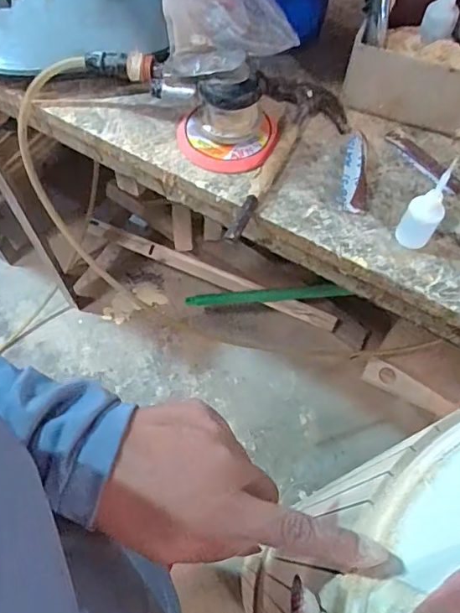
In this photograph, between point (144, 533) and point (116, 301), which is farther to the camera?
point (116, 301)

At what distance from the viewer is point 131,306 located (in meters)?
1.42

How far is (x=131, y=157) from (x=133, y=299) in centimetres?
87.8

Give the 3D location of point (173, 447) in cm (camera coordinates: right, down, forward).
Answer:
(-3.0, 7.5, 26.2)

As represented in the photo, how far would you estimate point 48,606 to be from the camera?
162 millimetres

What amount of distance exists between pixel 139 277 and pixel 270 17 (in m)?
1.00

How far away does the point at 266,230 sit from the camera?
55.2cm

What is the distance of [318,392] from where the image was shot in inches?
51.16

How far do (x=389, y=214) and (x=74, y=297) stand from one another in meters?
1.06

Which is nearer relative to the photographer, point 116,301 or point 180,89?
point 180,89

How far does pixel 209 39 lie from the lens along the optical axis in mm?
516

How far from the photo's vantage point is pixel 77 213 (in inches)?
60.40

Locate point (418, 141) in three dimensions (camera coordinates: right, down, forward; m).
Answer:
(0.218, -0.192, 0.590)

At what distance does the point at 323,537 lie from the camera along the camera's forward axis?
0.25 m

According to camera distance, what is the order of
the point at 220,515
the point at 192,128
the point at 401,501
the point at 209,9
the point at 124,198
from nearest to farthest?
the point at 220,515 → the point at 401,501 → the point at 209,9 → the point at 192,128 → the point at 124,198

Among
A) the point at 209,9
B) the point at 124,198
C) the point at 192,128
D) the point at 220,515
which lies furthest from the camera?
the point at 124,198

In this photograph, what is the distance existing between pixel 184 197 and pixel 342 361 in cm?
85.6

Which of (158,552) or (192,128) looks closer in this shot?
(158,552)

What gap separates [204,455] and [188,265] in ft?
3.58

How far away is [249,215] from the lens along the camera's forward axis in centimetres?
52.2

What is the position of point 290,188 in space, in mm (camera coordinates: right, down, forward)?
(66, -131, 557)

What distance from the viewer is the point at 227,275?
1330mm

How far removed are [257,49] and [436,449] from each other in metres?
0.44
